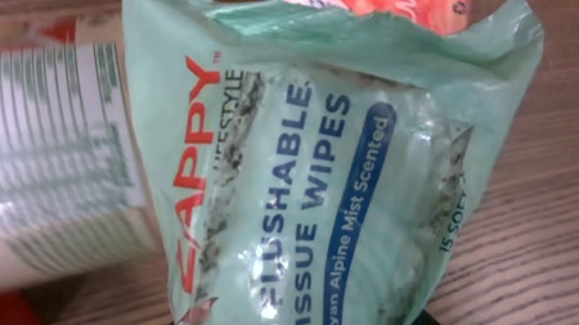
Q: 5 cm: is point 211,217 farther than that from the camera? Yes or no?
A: yes
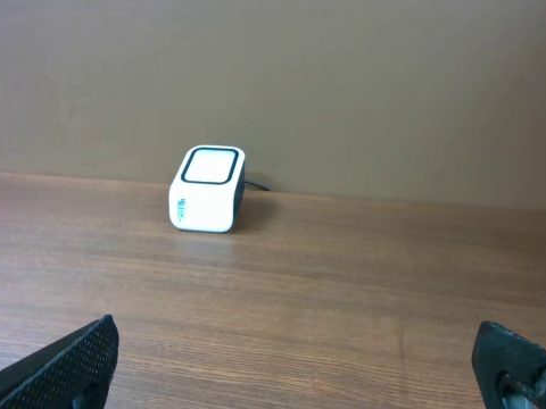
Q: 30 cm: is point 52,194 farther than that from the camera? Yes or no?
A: yes
